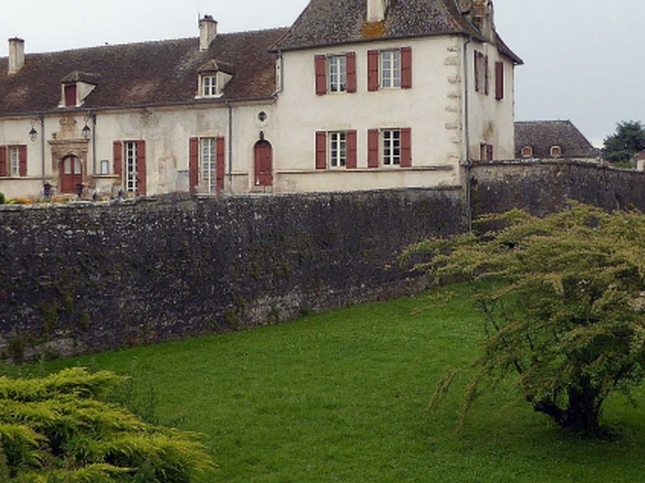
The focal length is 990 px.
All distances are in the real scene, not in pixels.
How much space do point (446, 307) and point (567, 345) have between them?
13592mm

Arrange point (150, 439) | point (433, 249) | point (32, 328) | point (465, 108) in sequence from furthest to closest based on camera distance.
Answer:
point (465, 108) → point (32, 328) → point (433, 249) → point (150, 439)

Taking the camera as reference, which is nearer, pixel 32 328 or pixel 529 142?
pixel 32 328

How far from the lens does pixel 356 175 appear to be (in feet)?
104

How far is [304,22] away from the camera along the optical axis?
106 feet

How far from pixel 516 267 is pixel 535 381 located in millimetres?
1522

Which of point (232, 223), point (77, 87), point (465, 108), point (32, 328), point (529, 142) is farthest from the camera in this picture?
point (529, 142)

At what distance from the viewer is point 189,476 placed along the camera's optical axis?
426 inches

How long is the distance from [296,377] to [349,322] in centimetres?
616

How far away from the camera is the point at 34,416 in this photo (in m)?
10.1

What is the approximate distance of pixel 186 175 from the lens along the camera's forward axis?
110ft

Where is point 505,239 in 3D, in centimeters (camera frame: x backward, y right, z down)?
(-1307, 244, -2)

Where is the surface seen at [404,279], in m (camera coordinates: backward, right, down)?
(-27.99, 2.35, 1.08)

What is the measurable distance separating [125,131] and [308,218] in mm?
13256

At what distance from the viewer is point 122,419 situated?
10.7m

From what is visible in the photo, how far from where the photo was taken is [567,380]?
471 inches

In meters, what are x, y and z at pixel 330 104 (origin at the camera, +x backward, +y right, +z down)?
(-31.77, 0.26, -4.35)

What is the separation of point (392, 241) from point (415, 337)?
22.9 feet

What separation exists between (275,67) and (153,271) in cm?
1560

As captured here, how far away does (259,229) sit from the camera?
22.7 m

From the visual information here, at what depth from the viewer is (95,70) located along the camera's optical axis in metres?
37.7

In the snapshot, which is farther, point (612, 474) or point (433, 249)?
point (433, 249)

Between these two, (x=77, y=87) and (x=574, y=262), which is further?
(x=77, y=87)
